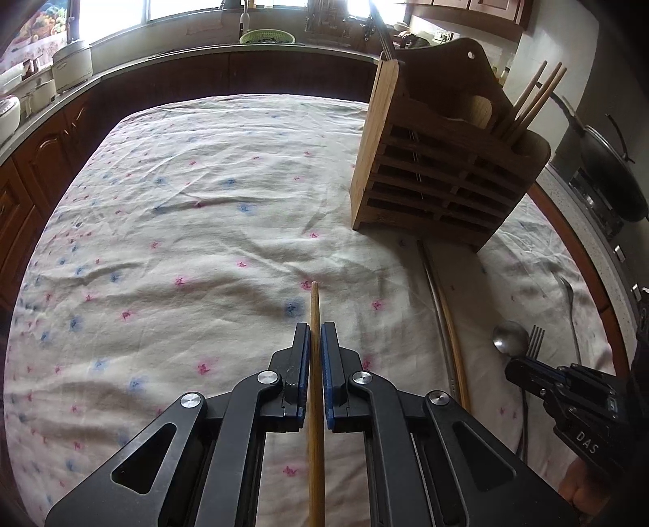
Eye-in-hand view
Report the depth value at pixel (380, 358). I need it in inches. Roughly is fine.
It's 6 inches away.
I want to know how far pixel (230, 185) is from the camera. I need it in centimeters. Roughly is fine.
It's 22 centimeters away.
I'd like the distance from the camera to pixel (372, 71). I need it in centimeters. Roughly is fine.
About 97 centimeters from the camera.
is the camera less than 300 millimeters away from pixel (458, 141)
Yep.
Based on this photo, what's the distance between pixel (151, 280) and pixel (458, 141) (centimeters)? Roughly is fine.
roughly 23 centimeters
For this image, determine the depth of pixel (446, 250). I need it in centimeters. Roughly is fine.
Depth: 21 centimeters.
